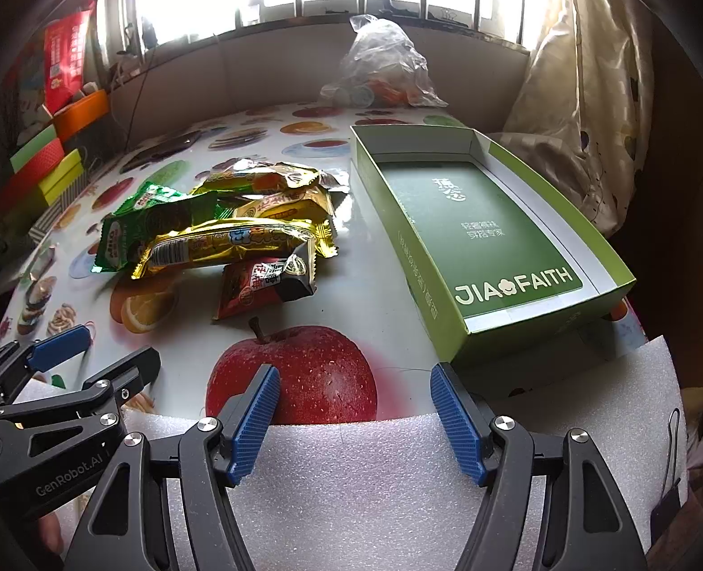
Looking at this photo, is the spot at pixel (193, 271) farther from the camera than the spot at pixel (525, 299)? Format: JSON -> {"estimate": true}
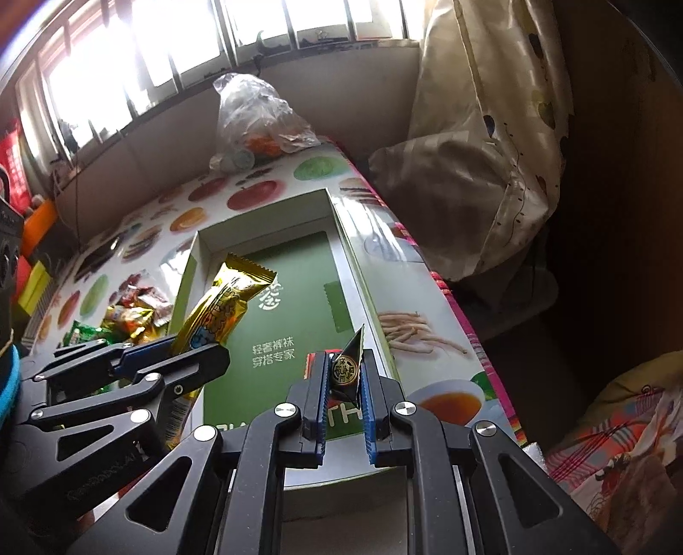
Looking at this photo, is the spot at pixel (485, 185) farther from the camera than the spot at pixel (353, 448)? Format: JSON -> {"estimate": true}
